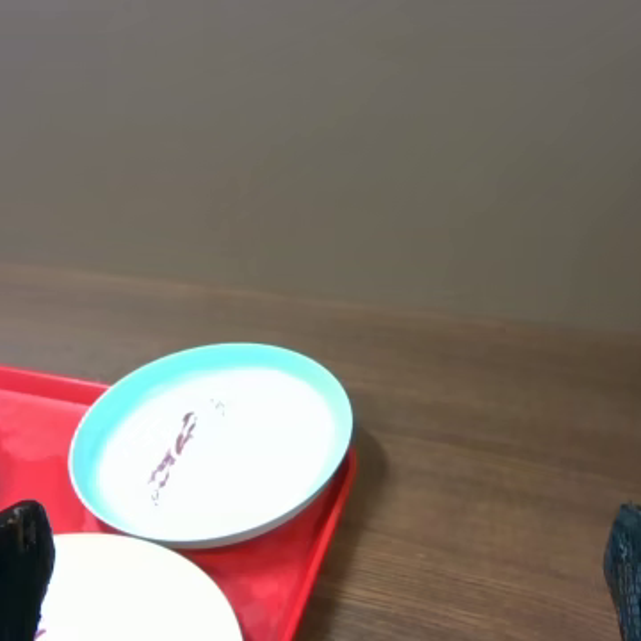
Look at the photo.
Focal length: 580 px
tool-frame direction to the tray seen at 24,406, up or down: down
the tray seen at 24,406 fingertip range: 434 mm
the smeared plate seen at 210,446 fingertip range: 318 mm
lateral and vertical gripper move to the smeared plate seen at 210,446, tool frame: left by 83 mm, down by 174 mm
